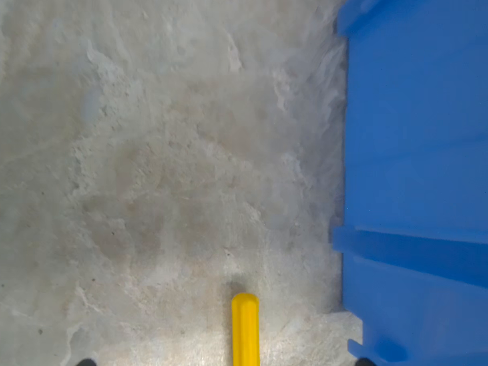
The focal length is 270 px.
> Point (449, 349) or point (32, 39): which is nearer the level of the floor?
point (32, 39)
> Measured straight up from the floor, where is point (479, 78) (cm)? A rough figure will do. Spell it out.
nine centimetres
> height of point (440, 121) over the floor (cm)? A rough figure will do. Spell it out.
seven centimetres
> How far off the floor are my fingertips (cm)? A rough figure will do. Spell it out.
seven centimetres
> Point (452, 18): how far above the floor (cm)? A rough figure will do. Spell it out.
eight centimetres
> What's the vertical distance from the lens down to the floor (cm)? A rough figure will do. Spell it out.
sixteen centimetres
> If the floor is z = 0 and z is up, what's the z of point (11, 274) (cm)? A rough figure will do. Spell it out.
zero centimetres
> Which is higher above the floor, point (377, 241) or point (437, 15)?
point (437, 15)
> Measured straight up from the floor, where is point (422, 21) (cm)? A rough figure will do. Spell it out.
six centimetres
